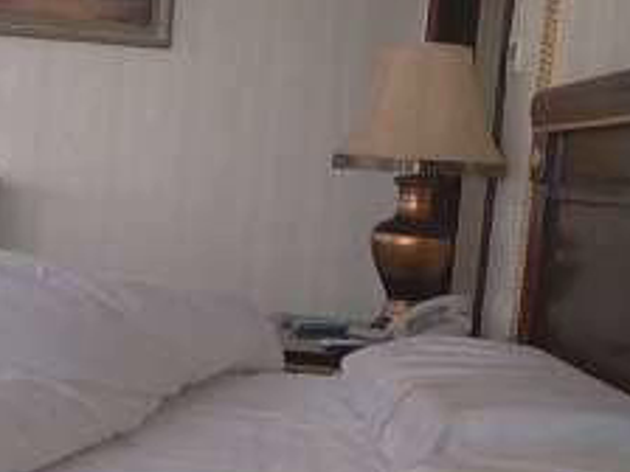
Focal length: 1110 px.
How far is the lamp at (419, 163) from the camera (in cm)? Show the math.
Real size ≈ 55.7 cm
Edge pixels: (384, 49), (451, 267)
Size in pixels = √((451 - 384)² + (267 - 49)²) = 228 px
Depth = focal length · real size / size in pixels = 1110 · 55.7 / 228 = 271.2 cm
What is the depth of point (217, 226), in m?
3.983
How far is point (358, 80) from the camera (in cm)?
395.7
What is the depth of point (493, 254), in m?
2.785
